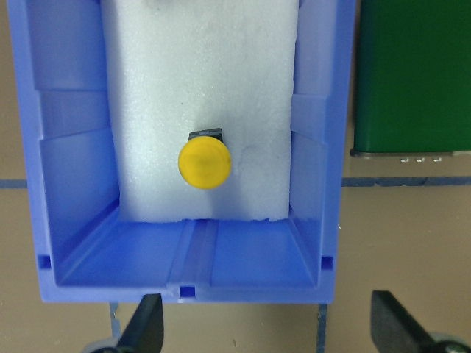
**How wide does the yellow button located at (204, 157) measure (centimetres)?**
3.8

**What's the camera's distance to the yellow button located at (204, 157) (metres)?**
0.248

